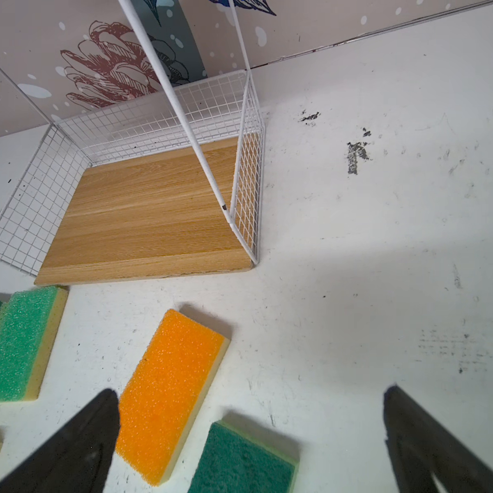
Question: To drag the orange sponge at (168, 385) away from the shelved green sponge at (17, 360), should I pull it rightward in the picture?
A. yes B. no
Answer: A

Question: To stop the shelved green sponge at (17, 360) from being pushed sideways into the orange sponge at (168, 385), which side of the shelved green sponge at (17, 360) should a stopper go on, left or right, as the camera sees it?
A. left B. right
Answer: B

